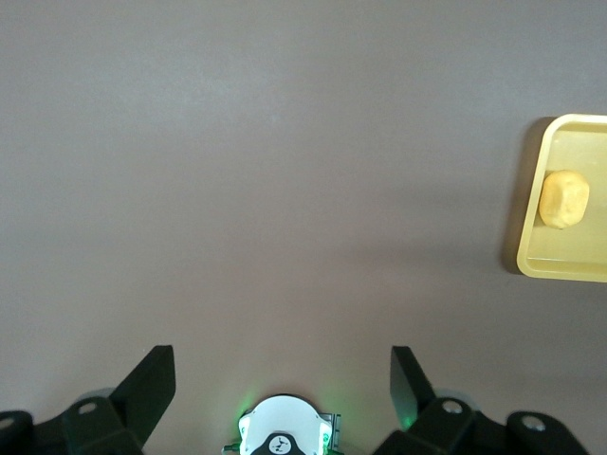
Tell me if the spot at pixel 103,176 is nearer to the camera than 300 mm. no
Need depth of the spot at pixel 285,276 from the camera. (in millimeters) 656 mm
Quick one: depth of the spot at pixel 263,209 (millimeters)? 628 mm
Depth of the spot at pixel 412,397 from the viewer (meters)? 0.118 m
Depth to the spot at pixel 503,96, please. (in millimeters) 560 mm
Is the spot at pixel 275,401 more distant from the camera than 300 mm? yes
